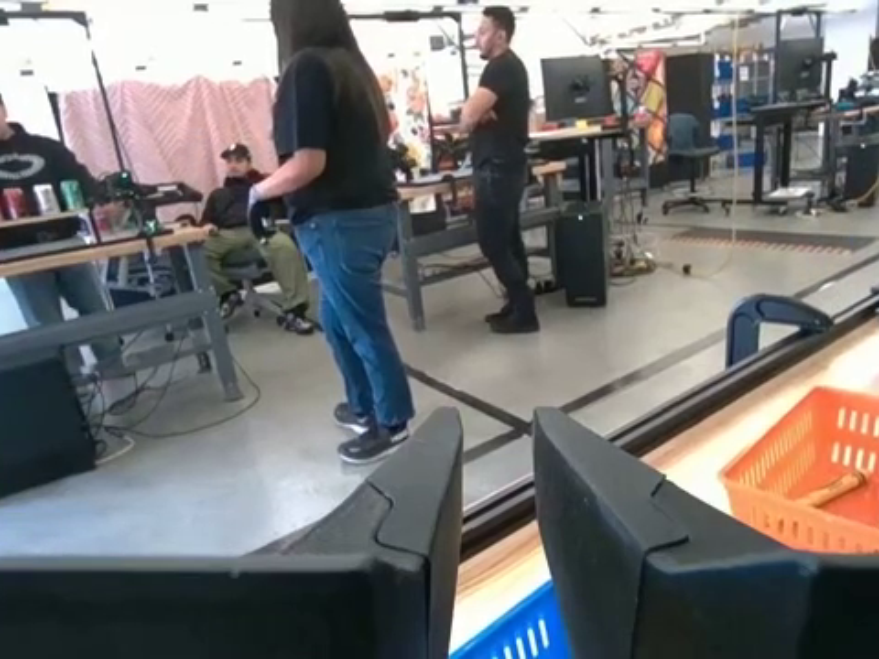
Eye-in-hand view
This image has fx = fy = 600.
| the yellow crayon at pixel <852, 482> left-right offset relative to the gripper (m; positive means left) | -0.25 |
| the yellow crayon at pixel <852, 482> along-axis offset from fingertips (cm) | 23 |
